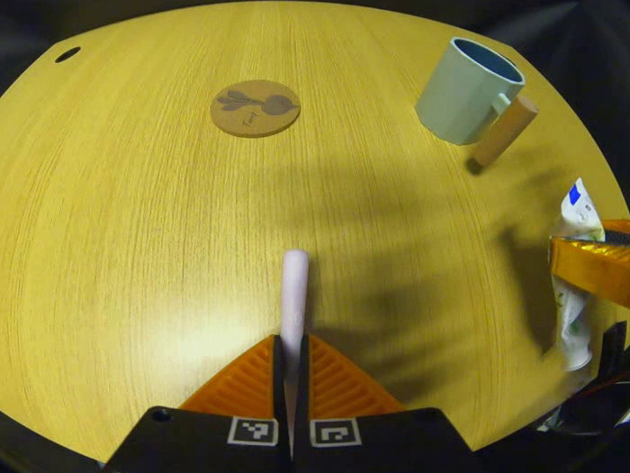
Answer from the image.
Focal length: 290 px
The point at (262, 292) has a depth from the camera of 0.182 metres.
The camera sees the point at (177, 131) at a depth of 0.221 metres.
Measured from the camera, the point at (74, 313) is 0.152 metres away.
Relative to the camera, the point at (387, 266) sits at a depth of 0.201 metres.
The distance between the lens and the point at (228, 176) is 0.211 metres.
The point at (317, 207) lies at roughly 0.211 metres from the camera.
From the lens, the point at (455, 191) is about 0.235 metres away.
